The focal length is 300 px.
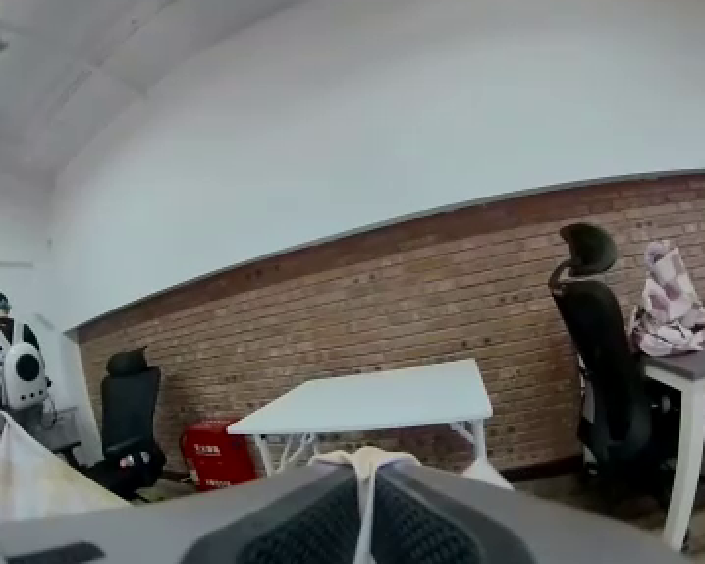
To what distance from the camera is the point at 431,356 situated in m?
1.403

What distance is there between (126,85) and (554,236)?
320.9 centimetres

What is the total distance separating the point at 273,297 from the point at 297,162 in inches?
29.85

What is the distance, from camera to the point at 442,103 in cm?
131.7

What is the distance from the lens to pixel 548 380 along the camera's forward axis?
48.26 inches

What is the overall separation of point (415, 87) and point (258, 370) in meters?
1.783

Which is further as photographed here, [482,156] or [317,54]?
[317,54]

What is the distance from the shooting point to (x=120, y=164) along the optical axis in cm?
202.2

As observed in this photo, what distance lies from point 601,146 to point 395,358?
1460 mm

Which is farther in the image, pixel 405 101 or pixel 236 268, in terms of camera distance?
pixel 236 268

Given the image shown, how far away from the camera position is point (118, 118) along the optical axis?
2105mm

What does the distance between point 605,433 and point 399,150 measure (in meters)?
1.467

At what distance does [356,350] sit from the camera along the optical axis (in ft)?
4.980

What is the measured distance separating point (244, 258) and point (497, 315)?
4.442 feet

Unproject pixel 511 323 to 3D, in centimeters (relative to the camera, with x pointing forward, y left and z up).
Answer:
(130.3, -76.7, -18.7)

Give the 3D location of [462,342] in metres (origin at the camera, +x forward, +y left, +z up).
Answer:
(1.364, -0.539, -0.292)

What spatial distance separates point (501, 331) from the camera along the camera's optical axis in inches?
51.72

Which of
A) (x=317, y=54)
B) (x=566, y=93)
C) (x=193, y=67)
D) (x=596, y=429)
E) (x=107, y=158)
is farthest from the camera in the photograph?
(x=107, y=158)

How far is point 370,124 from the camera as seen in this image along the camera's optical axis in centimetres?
141.6

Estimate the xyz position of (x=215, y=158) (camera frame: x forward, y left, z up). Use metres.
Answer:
(1.692, 0.839, 0.771)

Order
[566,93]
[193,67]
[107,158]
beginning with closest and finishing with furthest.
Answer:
[566,93]
[193,67]
[107,158]

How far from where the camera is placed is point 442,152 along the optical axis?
1.309m

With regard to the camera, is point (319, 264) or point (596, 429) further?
point (319, 264)
